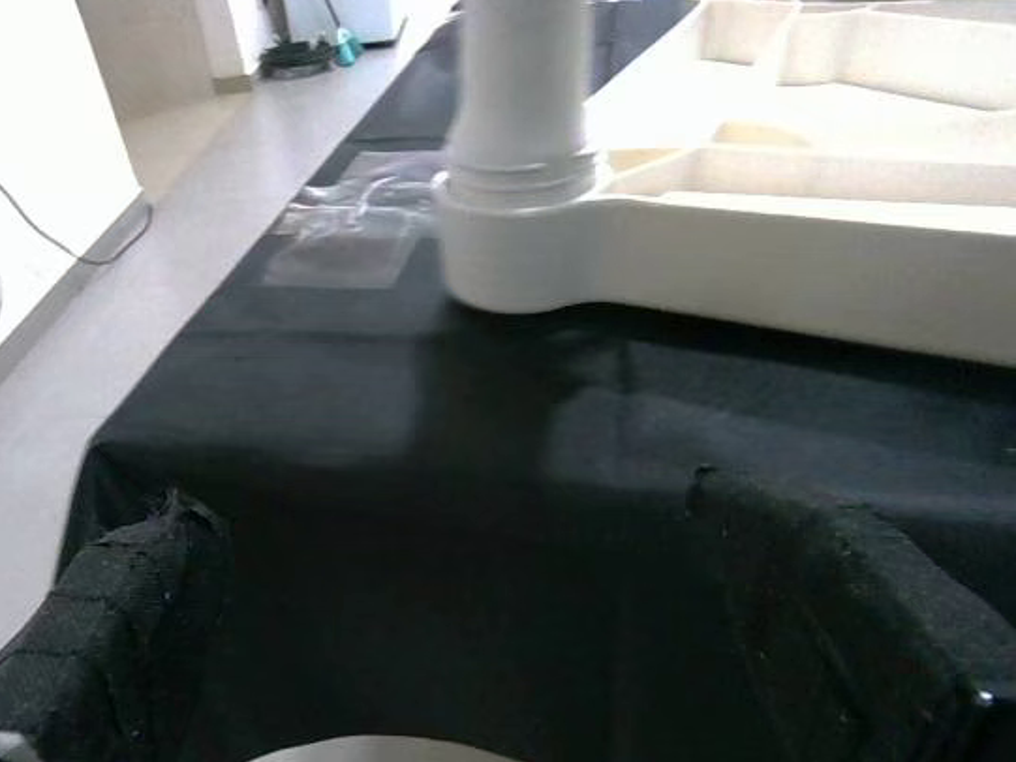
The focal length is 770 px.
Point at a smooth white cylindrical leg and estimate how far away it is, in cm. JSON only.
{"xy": [517, 141], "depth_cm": 23.7}
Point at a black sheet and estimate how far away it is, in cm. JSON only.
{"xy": [446, 481], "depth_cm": 21.1}
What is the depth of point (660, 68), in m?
0.378
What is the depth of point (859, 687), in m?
0.070
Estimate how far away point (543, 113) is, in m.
0.232
